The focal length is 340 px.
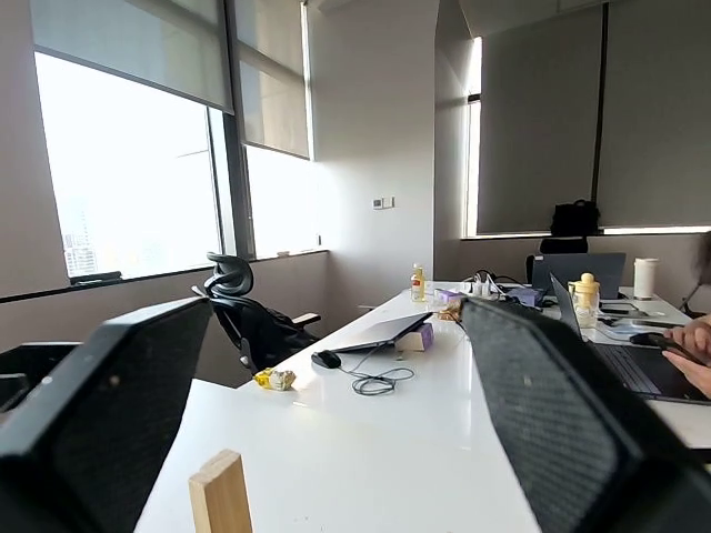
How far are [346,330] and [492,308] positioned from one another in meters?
1.111

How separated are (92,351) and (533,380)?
0.283 ft

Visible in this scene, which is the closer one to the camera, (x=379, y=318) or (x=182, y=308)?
(x=182, y=308)

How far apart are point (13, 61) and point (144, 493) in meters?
1.716

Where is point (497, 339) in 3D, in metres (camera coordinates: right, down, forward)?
(0.036, 0.013, 0.081)

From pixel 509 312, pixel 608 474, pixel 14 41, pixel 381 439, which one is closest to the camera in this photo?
pixel 608 474

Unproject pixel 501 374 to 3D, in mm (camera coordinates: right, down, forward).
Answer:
(36, 21, 79)

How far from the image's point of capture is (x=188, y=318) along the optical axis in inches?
3.45

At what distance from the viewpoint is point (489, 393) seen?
0.085 meters

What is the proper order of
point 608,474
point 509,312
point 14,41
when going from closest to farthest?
1. point 608,474
2. point 509,312
3. point 14,41

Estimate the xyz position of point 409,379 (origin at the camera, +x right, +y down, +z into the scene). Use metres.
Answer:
(0.147, 0.221, 0.798)

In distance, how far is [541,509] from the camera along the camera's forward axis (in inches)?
2.60

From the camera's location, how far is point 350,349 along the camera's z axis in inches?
38.28

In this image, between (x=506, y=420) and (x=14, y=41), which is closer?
(x=506, y=420)

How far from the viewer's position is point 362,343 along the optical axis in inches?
37.75

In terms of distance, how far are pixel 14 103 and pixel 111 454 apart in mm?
1643

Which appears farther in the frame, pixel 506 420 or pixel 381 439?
pixel 381 439

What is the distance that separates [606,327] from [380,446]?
911mm

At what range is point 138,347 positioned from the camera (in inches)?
2.69

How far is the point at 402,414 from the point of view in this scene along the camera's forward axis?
66.3 centimetres

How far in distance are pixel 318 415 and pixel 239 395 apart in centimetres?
21.4

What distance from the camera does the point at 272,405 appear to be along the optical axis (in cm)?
72.3

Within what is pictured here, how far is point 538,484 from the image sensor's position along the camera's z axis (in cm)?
6.7
